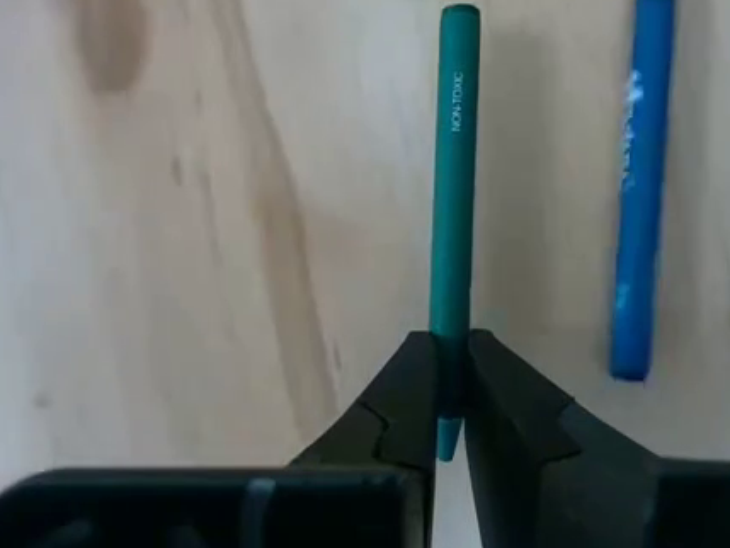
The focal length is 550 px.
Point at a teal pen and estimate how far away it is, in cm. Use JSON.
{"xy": [460, 21], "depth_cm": 9.8}
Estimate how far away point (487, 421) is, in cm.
7.7
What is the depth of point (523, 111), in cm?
11.5
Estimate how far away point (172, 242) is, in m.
0.122
